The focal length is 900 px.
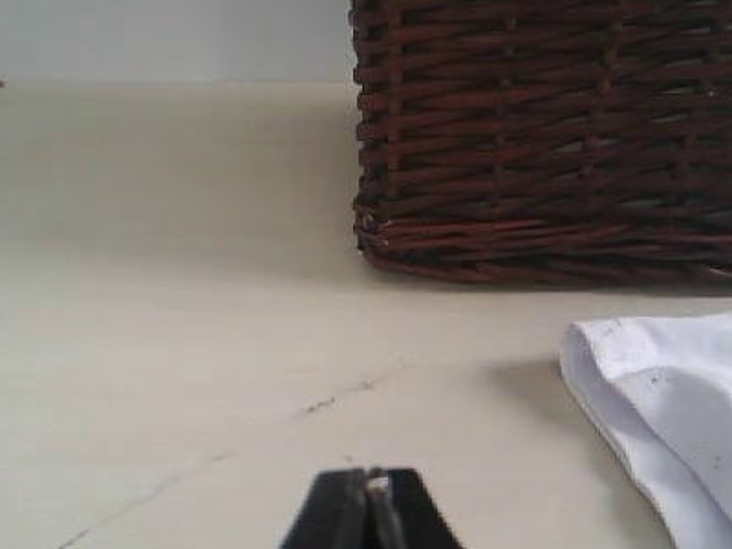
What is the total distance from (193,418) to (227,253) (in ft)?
0.412

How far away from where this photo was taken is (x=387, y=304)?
0.440m

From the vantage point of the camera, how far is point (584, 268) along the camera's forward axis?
447 mm

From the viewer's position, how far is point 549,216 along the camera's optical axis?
433 millimetres

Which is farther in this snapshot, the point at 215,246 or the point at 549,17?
the point at 215,246

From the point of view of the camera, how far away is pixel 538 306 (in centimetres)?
43.9

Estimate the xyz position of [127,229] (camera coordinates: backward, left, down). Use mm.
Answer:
(-497, 132, -25)

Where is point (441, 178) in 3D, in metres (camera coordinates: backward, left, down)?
(-0.422, -0.035, -0.045)

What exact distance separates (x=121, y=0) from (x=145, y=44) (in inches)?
1.33

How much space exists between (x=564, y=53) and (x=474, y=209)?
8.4cm

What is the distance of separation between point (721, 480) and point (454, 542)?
28.4cm

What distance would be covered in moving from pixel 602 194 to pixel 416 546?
1.167 feet

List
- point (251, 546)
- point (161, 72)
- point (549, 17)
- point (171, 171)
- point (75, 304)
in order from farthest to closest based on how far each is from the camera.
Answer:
point (161, 72) → point (171, 171) → point (75, 304) → point (549, 17) → point (251, 546)

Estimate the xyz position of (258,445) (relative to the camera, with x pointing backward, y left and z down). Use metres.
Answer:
(-0.361, 0.043, 0.069)

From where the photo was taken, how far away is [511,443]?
14.24 inches

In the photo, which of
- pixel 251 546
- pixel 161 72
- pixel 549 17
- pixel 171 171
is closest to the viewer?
pixel 251 546

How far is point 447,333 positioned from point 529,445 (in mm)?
77

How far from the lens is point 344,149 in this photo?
578 mm

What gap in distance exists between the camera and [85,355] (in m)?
0.408

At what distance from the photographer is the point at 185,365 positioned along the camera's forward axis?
0.402m

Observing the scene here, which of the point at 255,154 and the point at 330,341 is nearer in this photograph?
the point at 330,341

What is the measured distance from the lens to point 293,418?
37.5 centimetres

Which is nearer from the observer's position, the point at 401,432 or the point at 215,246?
the point at 401,432
